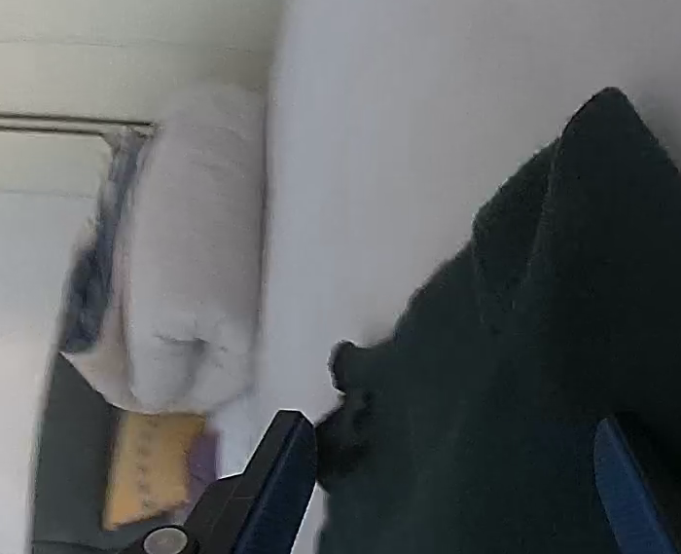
(1) Is the spot at pixel (41, 217) at less than 5 metres from the camera? Answer yes or no.
Solution: Yes
(2) Need the closer of the spot at pixel (191, 114) and the spot at pixel (118, 49) to the camera. Reply in plain English.
Solution: The spot at pixel (191, 114) is the nearer one.
(3) Check whether the distance from the camera to the spot at pixel (76, 101) is below 5 metres. Answer yes or no.
Solution: Yes
